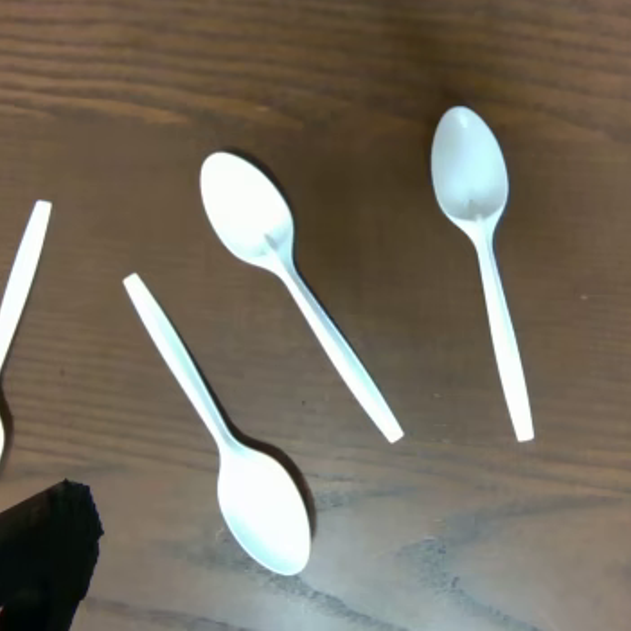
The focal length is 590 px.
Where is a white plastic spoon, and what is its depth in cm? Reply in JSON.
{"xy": [470, 171], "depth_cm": 29.4}
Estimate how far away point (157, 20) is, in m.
0.32
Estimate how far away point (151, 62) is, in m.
0.32
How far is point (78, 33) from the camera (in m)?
0.32
